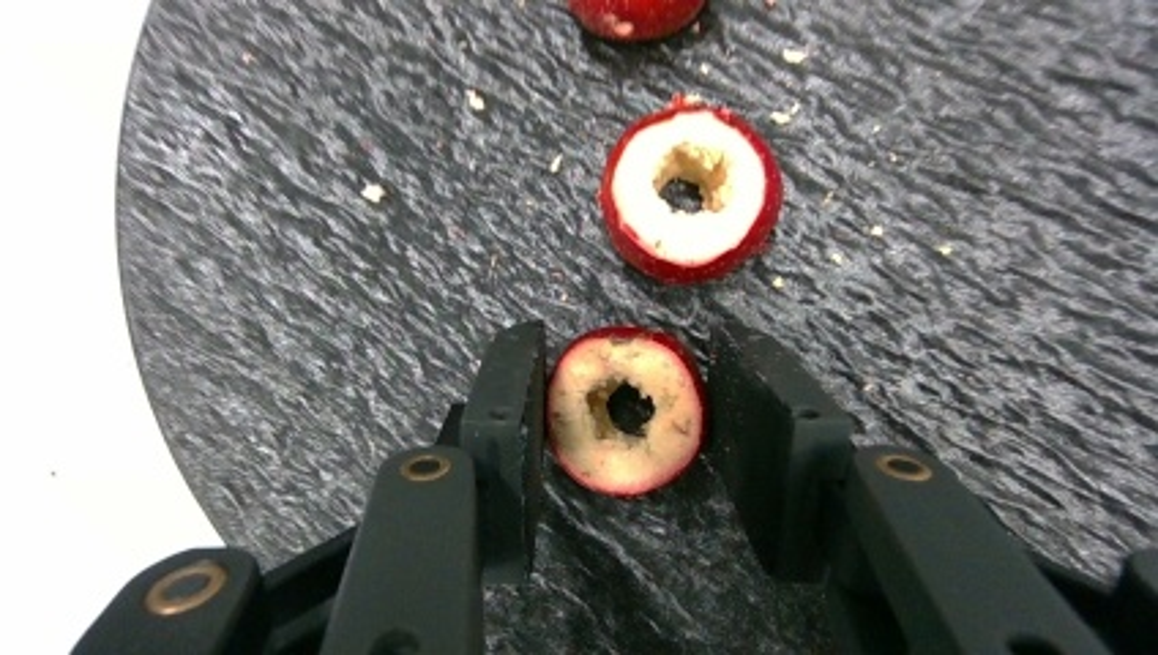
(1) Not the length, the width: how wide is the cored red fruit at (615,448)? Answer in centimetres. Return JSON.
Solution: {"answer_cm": 2.2}
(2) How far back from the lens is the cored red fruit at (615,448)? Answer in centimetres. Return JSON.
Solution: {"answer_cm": 8.3}
